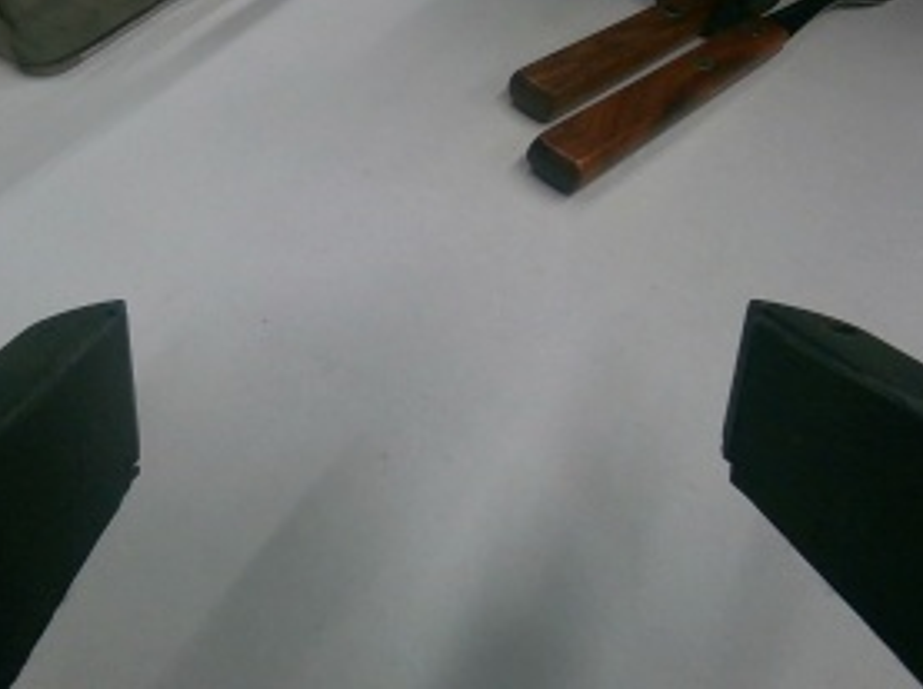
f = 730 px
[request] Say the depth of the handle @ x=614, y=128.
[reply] In camera coordinates, the handle @ x=614, y=128 has a depth of 7.2 in.
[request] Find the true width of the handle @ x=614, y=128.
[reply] The real-world width of the handle @ x=614, y=128 is close to 0.6 in.
